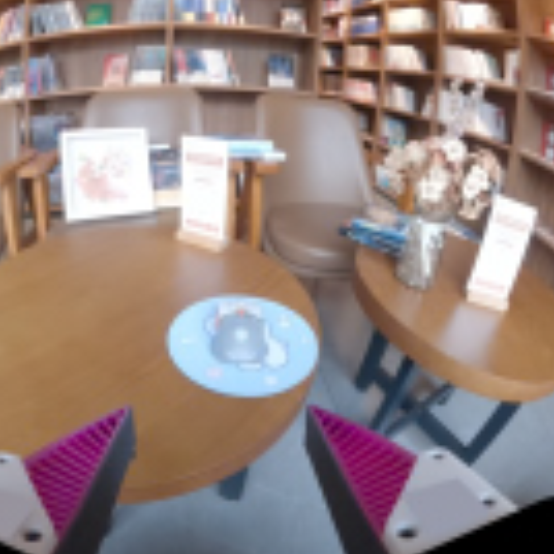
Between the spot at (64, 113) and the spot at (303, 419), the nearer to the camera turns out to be the spot at (303, 419).
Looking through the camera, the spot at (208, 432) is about 0.35 m away.
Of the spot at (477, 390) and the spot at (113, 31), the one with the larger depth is the spot at (113, 31).
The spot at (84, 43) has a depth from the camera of 1.65 m.
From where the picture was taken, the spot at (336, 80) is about 3.91 m away.
